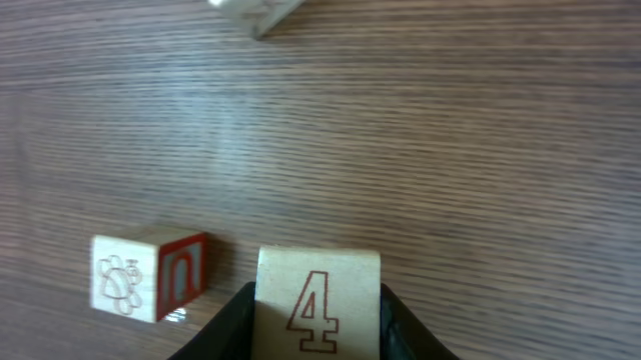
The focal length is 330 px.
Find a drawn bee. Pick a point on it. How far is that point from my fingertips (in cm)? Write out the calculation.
Where the fingertips would meet: pixel (316, 298), depth ≈ 9.5 cm
Drawn bee: pixel (121, 278), depth ≈ 12.1 cm
Forward = object depth - fingertip depth = 12.1 - 9.5 = 2.6 cm
Right of the fingertips ≈ -7.3 cm
Down from the fingertips ≈ 0.2 cm
Straight-line distance = √(forward² + right² + down²) = √(2.6² + (-7.3)² + 0.2²) = 7.8 cm
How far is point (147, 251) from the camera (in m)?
0.117
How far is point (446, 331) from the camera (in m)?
0.120
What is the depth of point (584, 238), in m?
0.107
